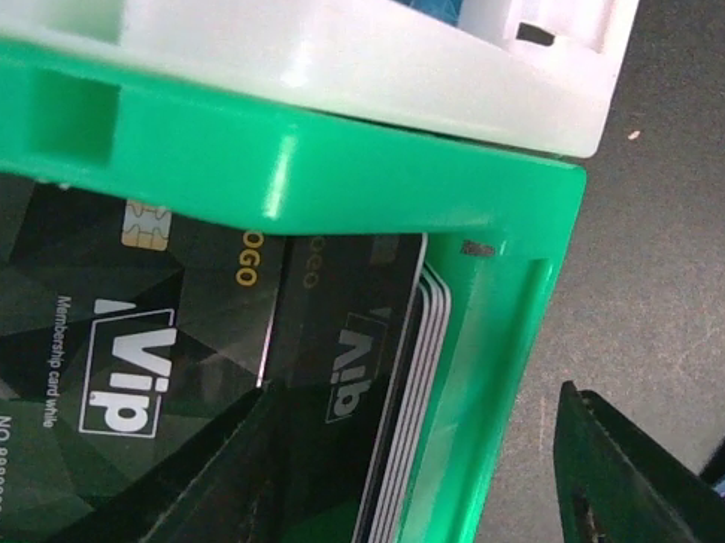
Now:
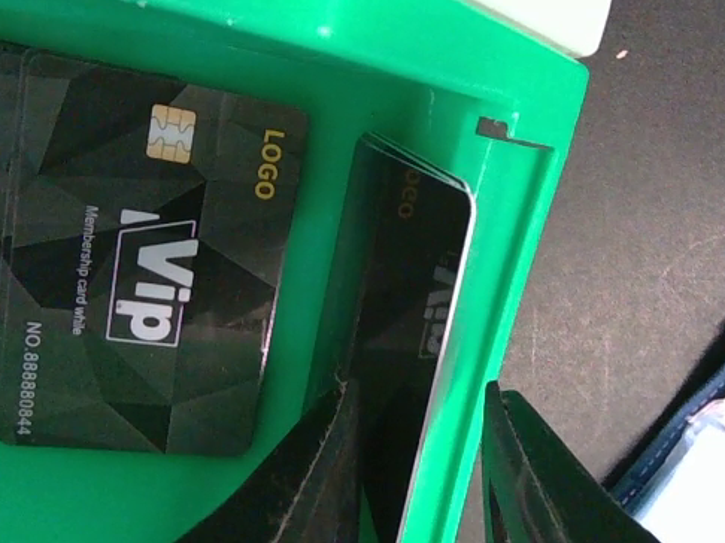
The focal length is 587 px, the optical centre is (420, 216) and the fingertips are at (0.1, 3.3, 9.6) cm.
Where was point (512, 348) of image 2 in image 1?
[518, 437]
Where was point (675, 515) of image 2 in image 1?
out of view
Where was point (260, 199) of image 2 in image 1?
[241, 285]
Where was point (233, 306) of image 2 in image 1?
[213, 395]
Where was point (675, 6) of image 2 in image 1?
[690, 85]
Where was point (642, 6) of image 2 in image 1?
[655, 86]
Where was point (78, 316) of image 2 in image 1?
[49, 409]
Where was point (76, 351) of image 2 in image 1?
[48, 444]
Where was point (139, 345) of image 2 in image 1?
[114, 437]
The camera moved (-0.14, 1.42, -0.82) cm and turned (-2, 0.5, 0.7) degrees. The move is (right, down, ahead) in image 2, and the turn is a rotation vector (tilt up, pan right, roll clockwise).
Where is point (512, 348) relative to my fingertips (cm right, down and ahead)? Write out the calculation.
In image 1: (518, 437)
Lens distortion: small
With the camera's turn undone = (518, 437) rotated by (2, -0.5, -0.7) degrees = (514, 412)
Disparity in y = 412 - 348 = 64 px
Pixels from centre = 412 - 216 = 196 px
Depth = (focal length * move down - pixels from centre * move ahead) / disparity = (587 * 1.42 - 196 * (-0.82)) / 64 = (833.54 - (-160.72)) / 64 = 994.26 / 64 = 15.5 cm
Right of the camera = (x - centre x) * depth / focal length = (512 - 420) * 15.5 / 587 = 2.4 cm
Down from the camera = (y - centre y) * depth / focal length = (348 - 216) * 15.5 / 587 = 3.5 cm
Offset = (right, down, depth) - fingertips = (2.4, 3.5, 15.5) - (0.1, 3.3, 9.6) = (2.3, 0.2, 5.9) cm
Would the fingertips close on that exact spot? no
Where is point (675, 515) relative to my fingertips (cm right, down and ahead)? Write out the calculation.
In image 1: out of view, so can't triangulate
Estimated depth: about 14.8 cm
Right of the camera = (x - centre x) * depth / focal length = (675 - 420) * 14.8 / 587 = 6.4 cm
Down from the camera = (y - centre y) * depth / focal length = (515 - 216) * 14.8 / 587 = 7.5 cm
Offset = (right, down, depth) - fingertips = (6.4, 7.5, 14.8) - (0.1, 3.3, 9.6) = (6.3, 4.2, 5.2) cm
Would the fingertips close on that exact spot? no
